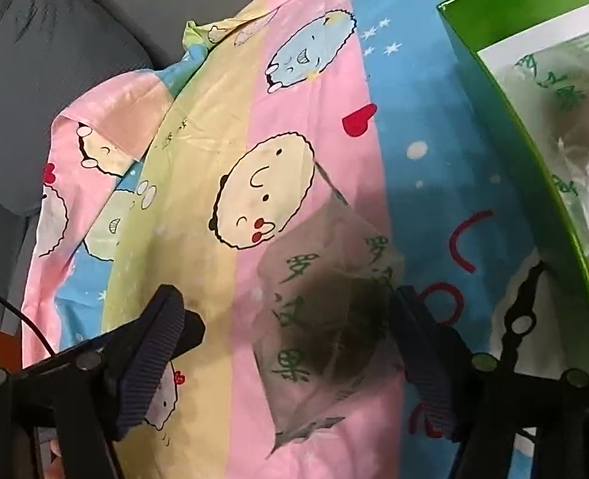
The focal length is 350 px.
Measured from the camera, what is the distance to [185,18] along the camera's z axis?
484mm

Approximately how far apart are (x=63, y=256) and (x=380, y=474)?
484 mm

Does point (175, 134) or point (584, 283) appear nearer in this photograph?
point (584, 283)

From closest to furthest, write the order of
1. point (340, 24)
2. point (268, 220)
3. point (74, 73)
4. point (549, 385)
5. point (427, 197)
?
point (549, 385), point (427, 197), point (268, 220), point (340, 24), point (74, 73)

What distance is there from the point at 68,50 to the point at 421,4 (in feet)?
1.567

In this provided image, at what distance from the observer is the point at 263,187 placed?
0.265m

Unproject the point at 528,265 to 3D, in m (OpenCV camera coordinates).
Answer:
(0.105, 0.015, 0.133)

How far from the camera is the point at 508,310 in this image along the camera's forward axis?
0.134m

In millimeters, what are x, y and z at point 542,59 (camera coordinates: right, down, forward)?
(105, -71, 106)

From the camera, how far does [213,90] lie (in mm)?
391

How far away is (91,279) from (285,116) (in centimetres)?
33.8

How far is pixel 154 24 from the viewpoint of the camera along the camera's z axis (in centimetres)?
49.3

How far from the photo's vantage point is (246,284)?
0.240m

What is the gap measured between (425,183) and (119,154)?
451 mm

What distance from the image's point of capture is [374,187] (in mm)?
202

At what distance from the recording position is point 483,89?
110 millimetres

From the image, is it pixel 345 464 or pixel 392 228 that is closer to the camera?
pixel 345 464

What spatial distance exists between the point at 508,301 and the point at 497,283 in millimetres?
10

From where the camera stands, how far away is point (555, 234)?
0.288 ft

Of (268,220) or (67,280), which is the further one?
(67,280)

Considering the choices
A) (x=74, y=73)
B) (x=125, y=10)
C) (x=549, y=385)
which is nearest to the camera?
(x=549, y=385)

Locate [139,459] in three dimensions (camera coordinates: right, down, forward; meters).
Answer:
(-0.132, 0.198, 0.244)

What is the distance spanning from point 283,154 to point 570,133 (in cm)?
20.5
